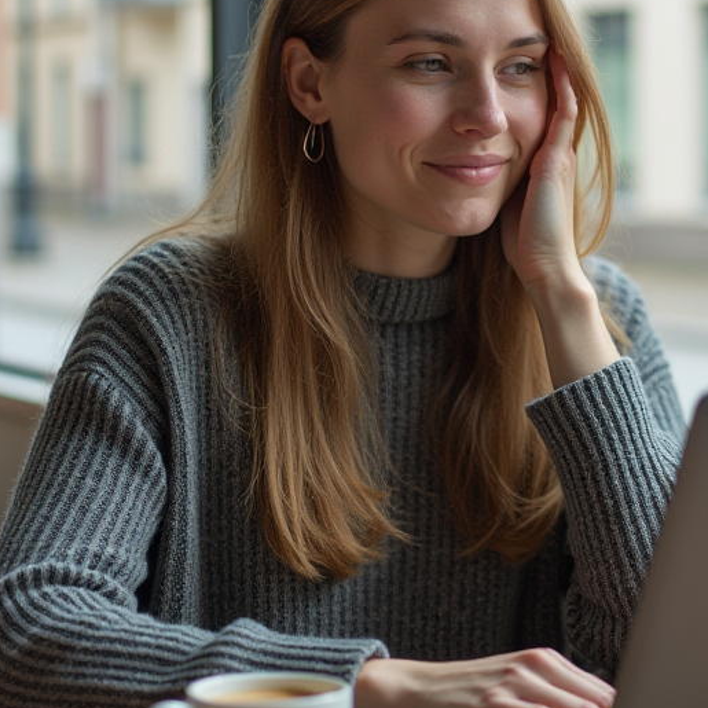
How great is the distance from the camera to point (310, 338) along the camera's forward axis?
1509mm

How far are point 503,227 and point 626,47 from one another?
978cm

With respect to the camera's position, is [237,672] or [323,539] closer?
[237,672]

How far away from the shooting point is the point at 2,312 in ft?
14.6

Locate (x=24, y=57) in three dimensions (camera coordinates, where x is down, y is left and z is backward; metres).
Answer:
(-2.00, 2.22, -11.53)

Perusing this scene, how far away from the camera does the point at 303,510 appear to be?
1456mm

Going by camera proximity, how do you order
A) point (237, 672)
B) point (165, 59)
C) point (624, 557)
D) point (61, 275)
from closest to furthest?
point (237, 672) → point (624, 557) → point (61, 275) → point (165, 59)

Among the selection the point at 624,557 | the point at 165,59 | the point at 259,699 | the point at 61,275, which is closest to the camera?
the point at 259,699

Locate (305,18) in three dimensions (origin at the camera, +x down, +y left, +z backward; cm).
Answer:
(-31, 5, -159)

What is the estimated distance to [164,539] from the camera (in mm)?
1439

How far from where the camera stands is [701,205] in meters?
3.43

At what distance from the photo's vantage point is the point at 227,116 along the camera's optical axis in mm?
1828

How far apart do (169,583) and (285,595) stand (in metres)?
0.10

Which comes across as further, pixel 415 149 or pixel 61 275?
pixel 61 275

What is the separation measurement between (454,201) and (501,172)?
0.06m

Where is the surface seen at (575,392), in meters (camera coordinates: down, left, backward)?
(0.03, -0.18, -1.36)

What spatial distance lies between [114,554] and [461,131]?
1.57ft

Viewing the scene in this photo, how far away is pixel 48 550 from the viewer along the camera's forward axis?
1.30 m

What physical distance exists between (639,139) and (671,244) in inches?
487

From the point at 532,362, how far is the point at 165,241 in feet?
1.18

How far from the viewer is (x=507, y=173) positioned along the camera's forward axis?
5.16 feet

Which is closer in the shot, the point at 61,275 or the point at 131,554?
the point at 131,554

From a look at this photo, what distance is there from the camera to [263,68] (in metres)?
1.64
